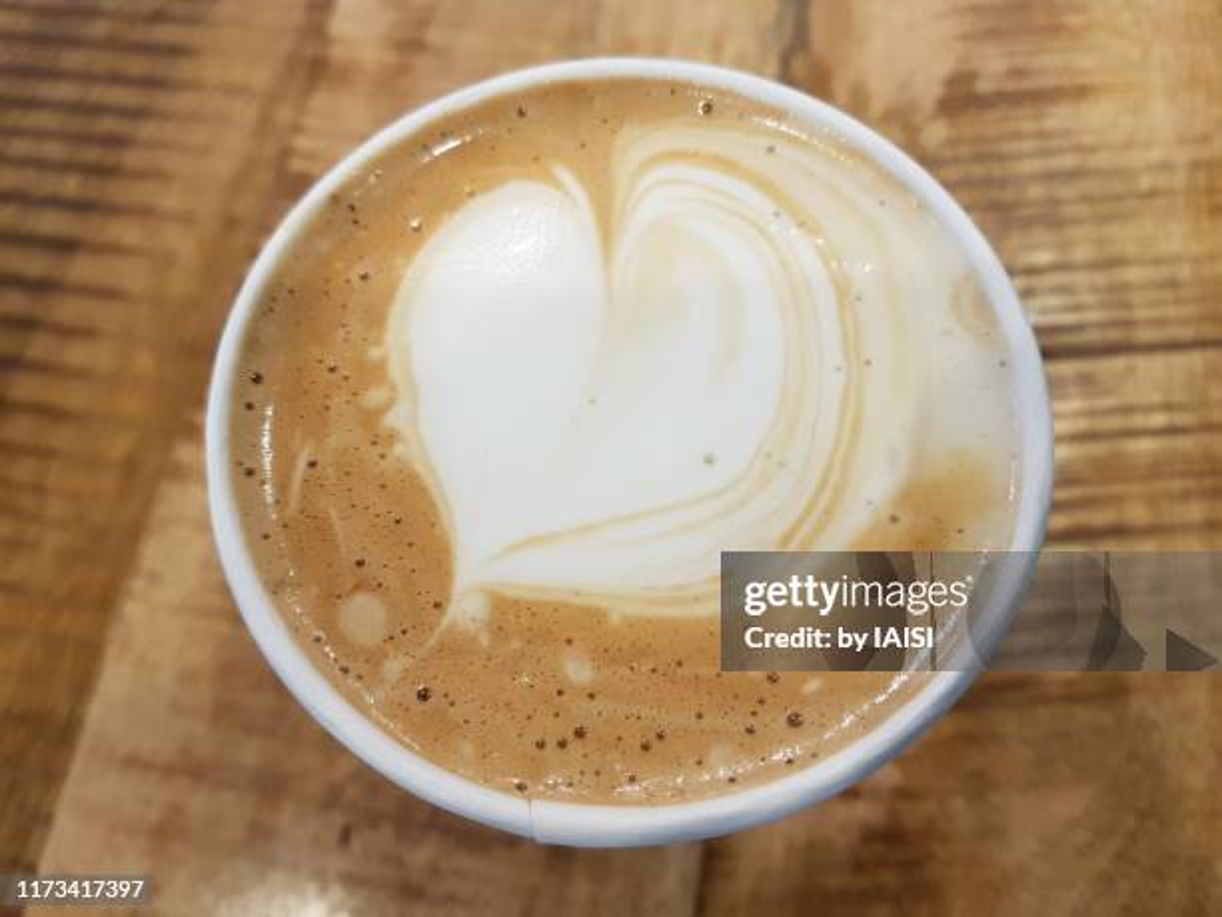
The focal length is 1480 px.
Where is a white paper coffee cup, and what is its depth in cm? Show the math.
Position in the image: (667, 814)
Endpoints: (290, 688), (1015, 298)
Size in pixels = √((1015 − 290)² + (688 − 298)²) = 823 px
Real size ≈ 8.8 cm
Distance = focal length × real size ÷ size in pixels = 1480 × 8.8 ÷ 823 = 15.8 cm
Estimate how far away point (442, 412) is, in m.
0.171
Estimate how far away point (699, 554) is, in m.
0.164
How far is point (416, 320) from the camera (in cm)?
17.6
